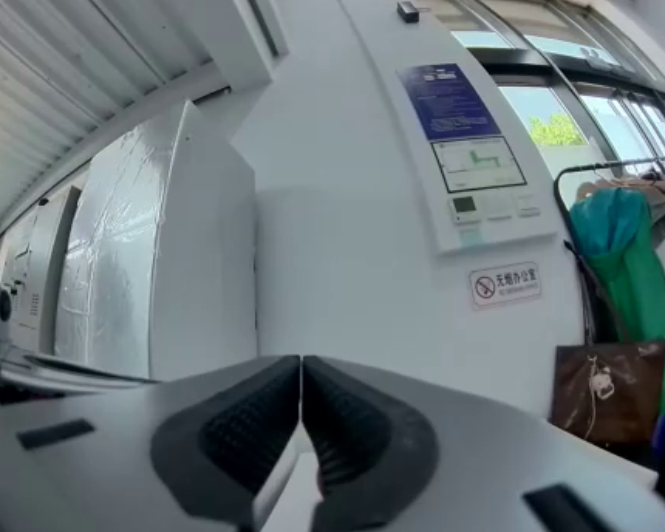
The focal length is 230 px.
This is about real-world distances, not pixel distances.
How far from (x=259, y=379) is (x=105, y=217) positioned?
569mm

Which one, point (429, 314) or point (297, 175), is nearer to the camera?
point (429, 314)

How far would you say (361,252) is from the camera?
719mm

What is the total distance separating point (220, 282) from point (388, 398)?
501 millimetres

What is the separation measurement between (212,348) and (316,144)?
0.785m

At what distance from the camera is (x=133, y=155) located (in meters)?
0.390

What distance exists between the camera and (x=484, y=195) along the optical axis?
657 millimetres

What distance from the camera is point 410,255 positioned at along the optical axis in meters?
0.698

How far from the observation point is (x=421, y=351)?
63.3 centimetres

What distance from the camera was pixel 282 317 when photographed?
2.294 ft

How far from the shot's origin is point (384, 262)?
2.308ft

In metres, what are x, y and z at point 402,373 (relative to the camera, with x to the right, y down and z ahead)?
(0.198, 0.297, 0.626)

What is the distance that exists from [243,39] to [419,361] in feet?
4.762

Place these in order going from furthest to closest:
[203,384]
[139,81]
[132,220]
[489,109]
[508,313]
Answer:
1. [139,81]
2. [489,109]
3. [508,313]
4. [132,220]
5. [203,384]

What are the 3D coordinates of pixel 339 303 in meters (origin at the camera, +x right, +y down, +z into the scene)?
(0.021, 0.112, 0.691)

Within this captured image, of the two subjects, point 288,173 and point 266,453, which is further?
point 288,173

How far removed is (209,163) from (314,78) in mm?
845

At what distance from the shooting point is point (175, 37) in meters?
0.769

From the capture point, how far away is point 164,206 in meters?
0.336

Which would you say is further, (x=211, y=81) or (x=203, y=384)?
(x=211, y=81)

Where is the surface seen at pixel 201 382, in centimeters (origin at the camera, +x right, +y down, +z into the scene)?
(-4.2, 4.0, 6.7)

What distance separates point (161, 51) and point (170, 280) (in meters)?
1.541

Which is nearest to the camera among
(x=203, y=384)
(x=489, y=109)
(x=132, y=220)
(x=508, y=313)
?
(x=203, y=384)
